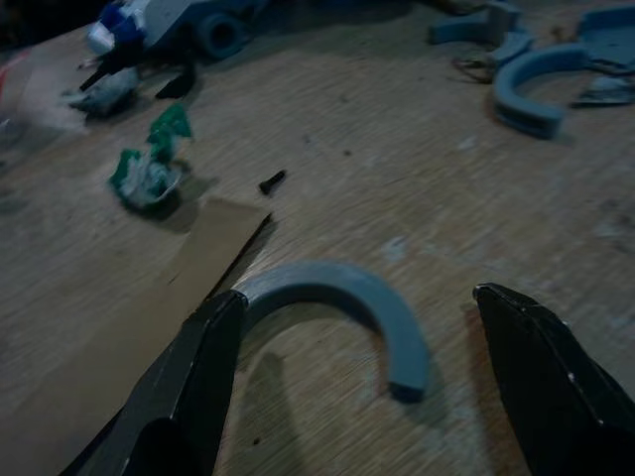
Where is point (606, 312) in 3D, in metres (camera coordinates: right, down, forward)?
(0.081, 0.021, 0.113)

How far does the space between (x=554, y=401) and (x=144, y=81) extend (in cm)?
28.6

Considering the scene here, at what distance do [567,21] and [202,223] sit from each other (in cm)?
22.7

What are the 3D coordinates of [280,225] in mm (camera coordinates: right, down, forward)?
(-15, -4, 155)

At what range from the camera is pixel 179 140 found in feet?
0.592

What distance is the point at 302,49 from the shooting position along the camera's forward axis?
0.866 ft

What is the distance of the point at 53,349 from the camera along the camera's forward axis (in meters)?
0.135

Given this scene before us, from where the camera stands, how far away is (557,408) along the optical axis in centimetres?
7.1

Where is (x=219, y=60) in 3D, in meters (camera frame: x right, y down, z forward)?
(-0.068, -0.119, 0.272)

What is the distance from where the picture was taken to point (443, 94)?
7.85 inches

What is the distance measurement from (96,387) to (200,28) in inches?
9.21

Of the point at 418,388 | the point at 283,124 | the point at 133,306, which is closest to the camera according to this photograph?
the point at 418,388

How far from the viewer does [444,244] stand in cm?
13.7

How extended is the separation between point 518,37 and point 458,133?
0.078 m

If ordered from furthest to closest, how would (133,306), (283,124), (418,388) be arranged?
(283,124), (133,306), (418,388)

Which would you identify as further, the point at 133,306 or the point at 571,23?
the point at 571,23

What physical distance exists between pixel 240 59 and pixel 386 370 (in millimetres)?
232

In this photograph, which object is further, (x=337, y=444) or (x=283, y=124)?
(x=283, y=124)

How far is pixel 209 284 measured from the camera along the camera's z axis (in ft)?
0.455

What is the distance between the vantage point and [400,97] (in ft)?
0.668

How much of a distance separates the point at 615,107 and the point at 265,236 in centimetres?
15.9

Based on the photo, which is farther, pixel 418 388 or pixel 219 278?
pixel 219 278

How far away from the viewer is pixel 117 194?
0.608 feet
